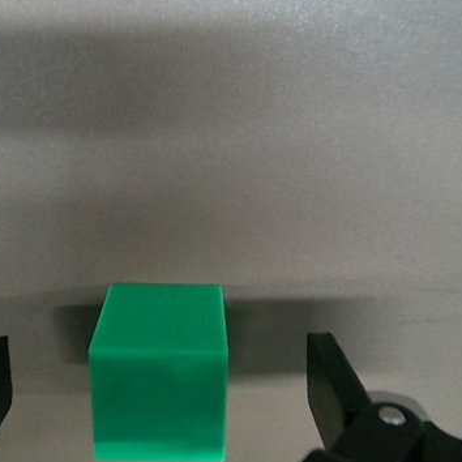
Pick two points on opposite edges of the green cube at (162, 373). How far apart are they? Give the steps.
Actual span ≈ 3.4 cm
Opposite edges: (90, 373), (226, 373)
Span in the image = 226 - 90 = 136 px
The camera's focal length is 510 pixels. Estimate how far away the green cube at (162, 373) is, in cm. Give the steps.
Distance = focal length * actual span / span in the image = 510 * 3.4 / 136 = 12.8 cm
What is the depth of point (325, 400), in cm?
12.7
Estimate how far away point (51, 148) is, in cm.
14.4
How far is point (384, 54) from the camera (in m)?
0.136
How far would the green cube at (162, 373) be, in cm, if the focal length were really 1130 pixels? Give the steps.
Distance = focal length * actual span / span in the image = 1130 * 3.4 / 136 = 28.2 cm
